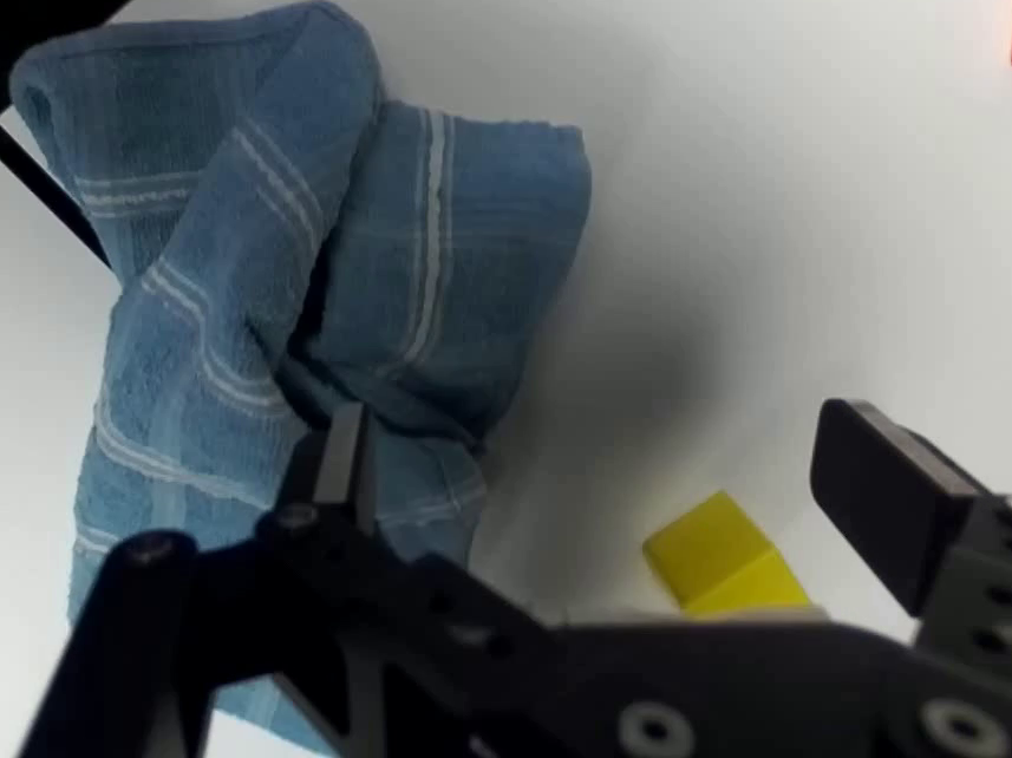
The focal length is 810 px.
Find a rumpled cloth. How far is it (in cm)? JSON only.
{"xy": [219, 314], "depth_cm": 24.5}
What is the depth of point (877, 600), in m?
0.439
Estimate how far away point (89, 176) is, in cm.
28.0
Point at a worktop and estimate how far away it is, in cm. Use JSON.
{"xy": [823, 237], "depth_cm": 35.9}
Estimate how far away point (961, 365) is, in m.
0.394
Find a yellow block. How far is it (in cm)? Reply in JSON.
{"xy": [717, 556], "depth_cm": 36.1}
